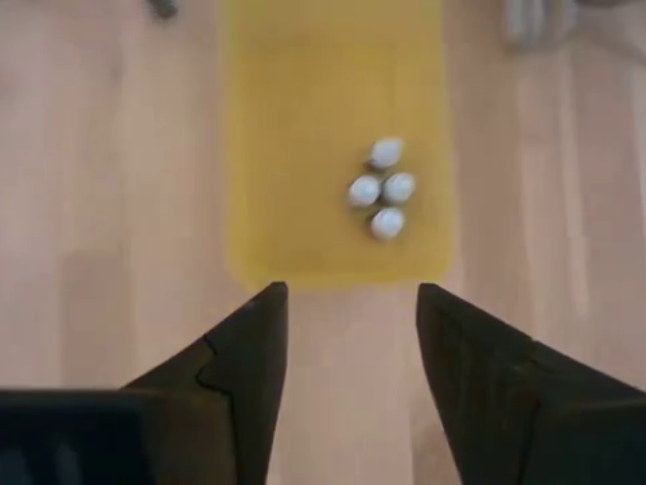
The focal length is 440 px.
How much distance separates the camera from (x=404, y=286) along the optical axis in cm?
30.9

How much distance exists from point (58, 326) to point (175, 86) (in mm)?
182

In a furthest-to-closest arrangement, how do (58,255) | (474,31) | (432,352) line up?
(474,31)
(58,255)
(432,352)

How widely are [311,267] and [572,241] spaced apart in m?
0.195

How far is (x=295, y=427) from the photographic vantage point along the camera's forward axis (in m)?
0.294

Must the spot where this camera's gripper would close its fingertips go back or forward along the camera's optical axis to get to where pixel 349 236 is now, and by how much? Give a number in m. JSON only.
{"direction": "forward", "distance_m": 0.198}

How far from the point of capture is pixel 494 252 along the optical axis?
12.54 inches

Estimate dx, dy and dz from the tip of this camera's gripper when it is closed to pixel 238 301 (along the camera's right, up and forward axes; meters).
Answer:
(-0.065, -0.021, 0.187)

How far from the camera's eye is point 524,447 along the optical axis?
6.1cm

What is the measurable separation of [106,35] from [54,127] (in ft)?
0.244

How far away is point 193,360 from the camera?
6.9 cm

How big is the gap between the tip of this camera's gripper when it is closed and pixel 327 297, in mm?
195

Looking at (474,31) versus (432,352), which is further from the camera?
(474,31)

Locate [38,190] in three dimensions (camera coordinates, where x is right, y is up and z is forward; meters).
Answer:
(-0.193, 0.035, 0.287)

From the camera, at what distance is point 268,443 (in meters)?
0.087

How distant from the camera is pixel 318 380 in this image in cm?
29.8

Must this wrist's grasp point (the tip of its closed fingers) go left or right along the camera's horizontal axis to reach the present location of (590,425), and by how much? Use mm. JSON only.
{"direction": "right", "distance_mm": 22}

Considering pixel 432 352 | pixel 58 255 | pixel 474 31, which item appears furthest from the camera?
pixel 474 31

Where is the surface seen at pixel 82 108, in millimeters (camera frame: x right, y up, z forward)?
(-166, 93, 294)

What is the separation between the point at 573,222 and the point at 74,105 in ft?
1.209

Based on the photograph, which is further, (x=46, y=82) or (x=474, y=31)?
(x=474, y=31)

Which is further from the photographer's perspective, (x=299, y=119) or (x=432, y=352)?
(x=299, y=119)

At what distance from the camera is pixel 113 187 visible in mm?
293

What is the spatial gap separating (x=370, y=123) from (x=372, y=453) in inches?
9.11

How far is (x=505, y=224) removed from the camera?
0.321 metres

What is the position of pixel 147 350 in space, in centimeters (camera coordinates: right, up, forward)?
(-11.8, -7.3, 28.8)

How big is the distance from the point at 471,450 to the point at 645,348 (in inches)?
12.89
